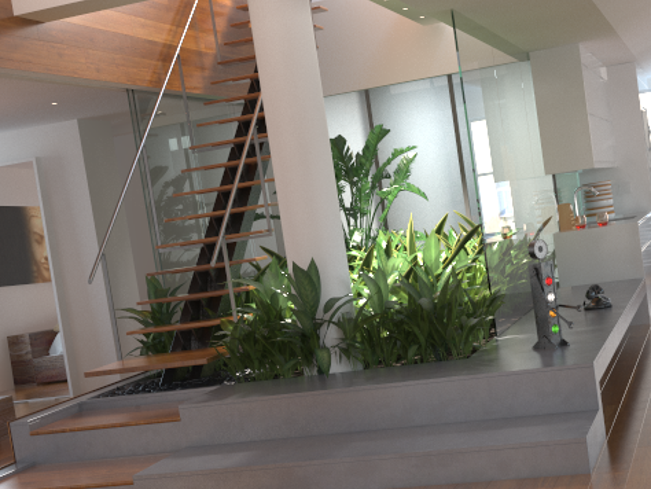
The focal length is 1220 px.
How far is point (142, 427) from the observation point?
6.23m

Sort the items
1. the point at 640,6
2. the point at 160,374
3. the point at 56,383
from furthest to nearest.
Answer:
the point at 56,383, the point at 640,6, the point at 160,374

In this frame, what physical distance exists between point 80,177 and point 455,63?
3360mm

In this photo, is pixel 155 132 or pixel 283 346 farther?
pixel 155 132

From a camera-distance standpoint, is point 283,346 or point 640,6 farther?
point 640,6

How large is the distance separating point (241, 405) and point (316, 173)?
4.40 ft

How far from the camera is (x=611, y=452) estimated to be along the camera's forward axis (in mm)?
5276

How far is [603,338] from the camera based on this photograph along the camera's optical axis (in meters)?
6.29

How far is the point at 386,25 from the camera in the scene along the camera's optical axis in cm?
1073

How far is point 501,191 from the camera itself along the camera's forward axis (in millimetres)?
7834

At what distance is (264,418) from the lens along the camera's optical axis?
602 cm

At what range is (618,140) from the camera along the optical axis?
1206cm

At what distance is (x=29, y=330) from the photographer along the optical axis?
10657 millimetres

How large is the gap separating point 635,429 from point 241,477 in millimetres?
1872

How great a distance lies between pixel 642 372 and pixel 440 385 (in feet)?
6.79

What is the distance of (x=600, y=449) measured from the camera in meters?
5.36

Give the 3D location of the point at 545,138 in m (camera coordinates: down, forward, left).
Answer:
(-0.85, 9.80, -1.76)

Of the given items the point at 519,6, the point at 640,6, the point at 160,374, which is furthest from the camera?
the point at 640,6

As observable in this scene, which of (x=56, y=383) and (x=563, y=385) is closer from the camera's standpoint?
(x=563, y=385)

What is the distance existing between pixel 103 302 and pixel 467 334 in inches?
197

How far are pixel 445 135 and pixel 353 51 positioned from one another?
3.59 ft

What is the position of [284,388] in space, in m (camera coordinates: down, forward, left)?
(0.74, 6.22, 0.21)

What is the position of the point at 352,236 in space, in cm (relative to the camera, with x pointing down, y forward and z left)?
(-5, 934, -21)
